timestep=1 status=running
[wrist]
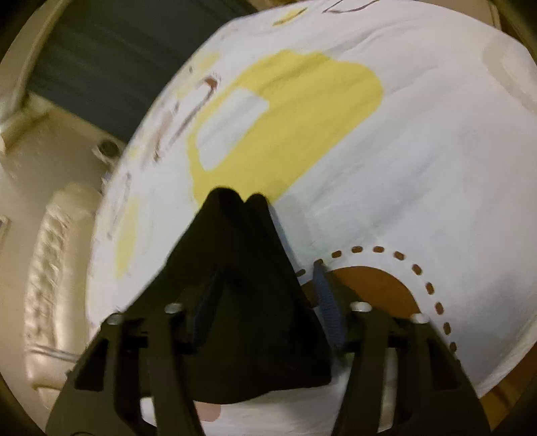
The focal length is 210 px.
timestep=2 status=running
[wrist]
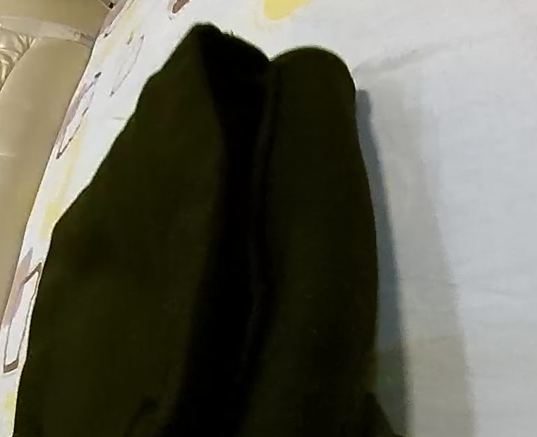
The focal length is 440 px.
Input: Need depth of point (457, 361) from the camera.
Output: about 96 mm
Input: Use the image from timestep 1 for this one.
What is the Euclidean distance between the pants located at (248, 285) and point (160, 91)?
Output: about 2978 mm
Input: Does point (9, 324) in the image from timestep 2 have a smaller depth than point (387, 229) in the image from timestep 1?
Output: no
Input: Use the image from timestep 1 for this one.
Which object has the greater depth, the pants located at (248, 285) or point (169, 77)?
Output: point (169, 77)
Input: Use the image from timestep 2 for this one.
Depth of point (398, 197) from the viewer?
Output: about 133 mm
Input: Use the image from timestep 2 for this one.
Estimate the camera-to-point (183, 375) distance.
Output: about 100 mm
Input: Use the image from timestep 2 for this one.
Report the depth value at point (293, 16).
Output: about 239 mm
